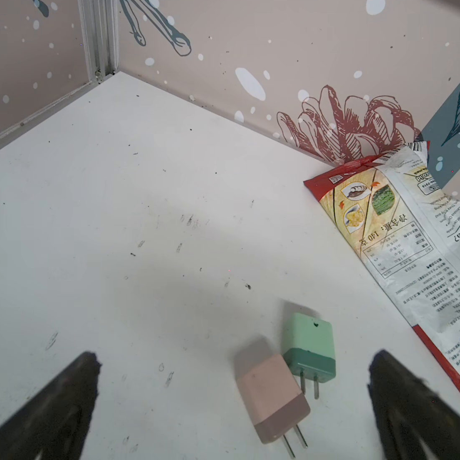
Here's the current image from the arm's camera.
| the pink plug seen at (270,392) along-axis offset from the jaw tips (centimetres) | 7.1 |
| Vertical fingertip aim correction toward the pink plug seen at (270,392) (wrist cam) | down |
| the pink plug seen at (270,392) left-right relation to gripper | right |
